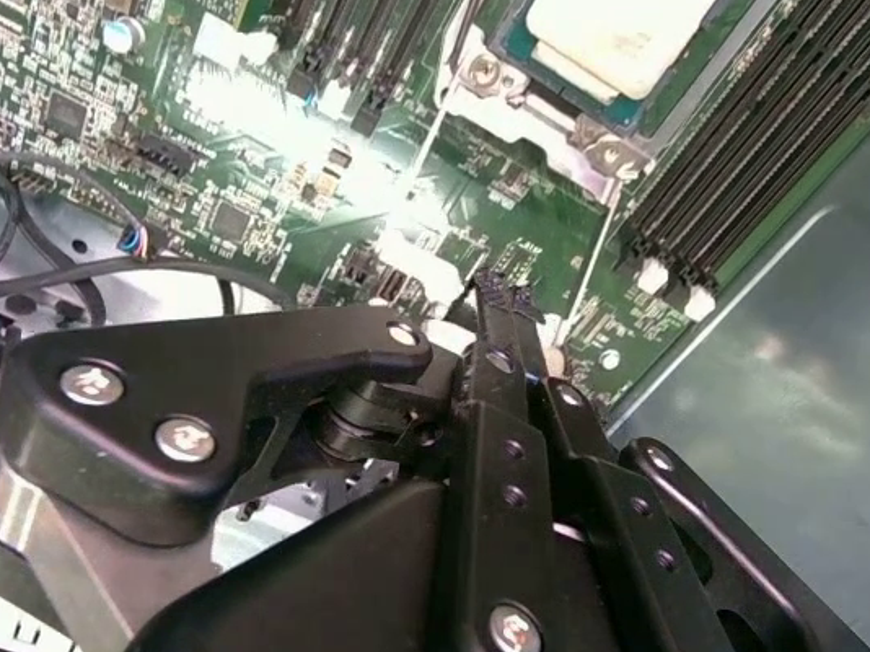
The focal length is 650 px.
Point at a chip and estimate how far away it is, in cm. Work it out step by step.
Location: (65, 114)
Edges: (46, 109), (86, 123)
Apparent span = √((86 - 46)² + (123 - 109)²) = 42 px
True span ≈ 1.3 cm
Distance from the camera = focal length × true span / apparent span = 650 × 1.3 / 42 = 20.1 cm
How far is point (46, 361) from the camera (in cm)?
6.9
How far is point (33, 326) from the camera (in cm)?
25.2
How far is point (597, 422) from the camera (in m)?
0.125
